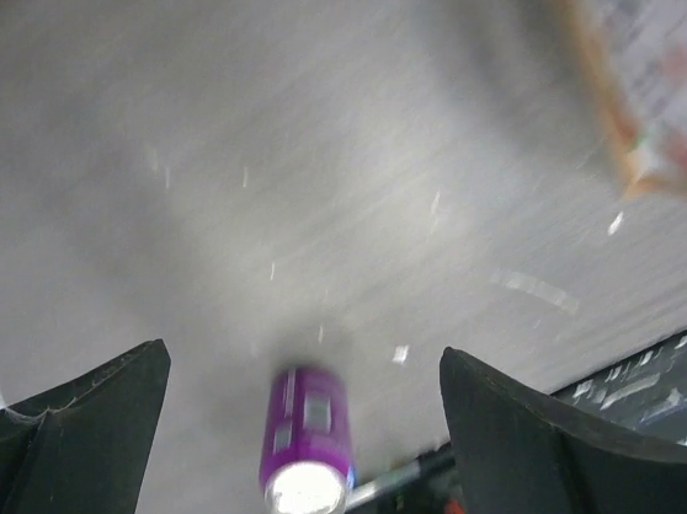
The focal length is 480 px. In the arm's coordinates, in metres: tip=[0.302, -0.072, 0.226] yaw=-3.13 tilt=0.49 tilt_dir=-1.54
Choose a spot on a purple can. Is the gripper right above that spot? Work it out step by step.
Purple can: pixel (305, 474)
Spot straight below the gripper: (310, 206)
Error right in the picture ≈ -0.001 m
Error up in the picture ≈ -0.147 m
Picture right, in the arm's axes = (cos(yaw), sin(yaw)) = (cos(-3.13), sin(-3.13)) = (-1.000, -0.012)
Picture up, in the arm's axes = (-sin(yaw), cos(yaw)) = (0.012, -1.000)
Move = error right × picture right + error up × picture up = -0.001 × (-1.000, -0.012) + (-0.147) × (0.012, -1.000) = (-0.001, 0.147) m
Goal = tip + move = (0.302, -0.072) + (-0.001, 0.147) = (0.301, 0.075) m
Distance to move = √((-0.001)² + 0.147²) = 0.147 m
Lined up (within 0.02 m)? 0.147 ≥ 0.02, so no
